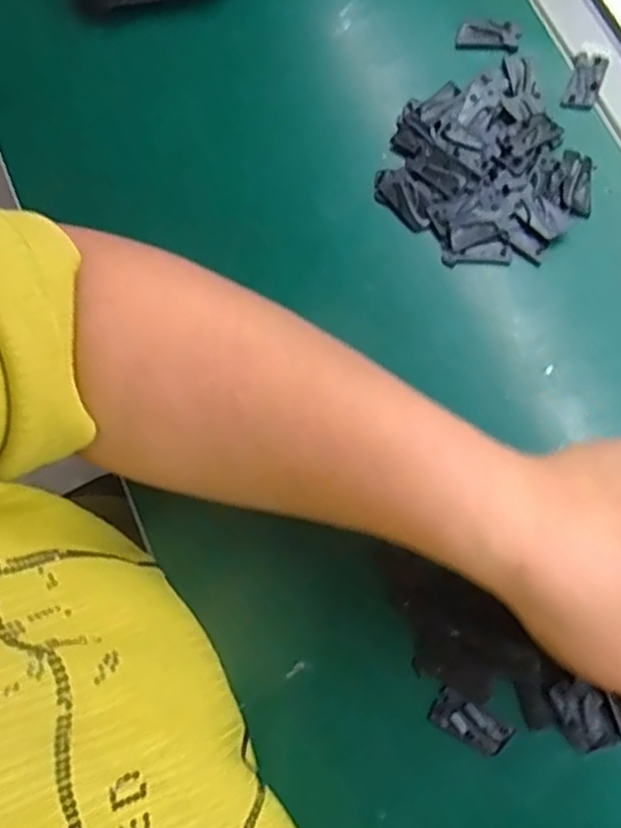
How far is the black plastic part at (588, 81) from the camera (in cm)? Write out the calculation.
Edges: (593, 53), (576, 110)
Actual size ≈ 3.2 cm
Size in pixels = sqrt((593 - 576)^2 + (110 - 53)^2) = 59 px
Focal length ≈ 720 px
Depth = focal length * actual size / size in pixels = 720 * 3.2 / 59 = 39.1 cm
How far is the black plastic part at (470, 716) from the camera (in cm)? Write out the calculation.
Edges: (433, 701), (506, 745)
Actual size ≈ 3.7 cm
Size in pixels = sqrt((506 - 433)^2 + (745 - 701)^2) = 85 px
Depth = focal length * actual size / size in pixels = 720 * 3.7 / 85 = 31.3 cm
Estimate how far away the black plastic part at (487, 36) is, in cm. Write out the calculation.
Edges: (456, 33), (520, 38)
Actual size ≈ 3.5 cm
Size in pixels = sqrt((520 - 456)^2 + (38 - 33)^2) = 64 px
Depth = focal length * actual size / size in pixels = 720 * 3.5 / 64 = 39.4 cm
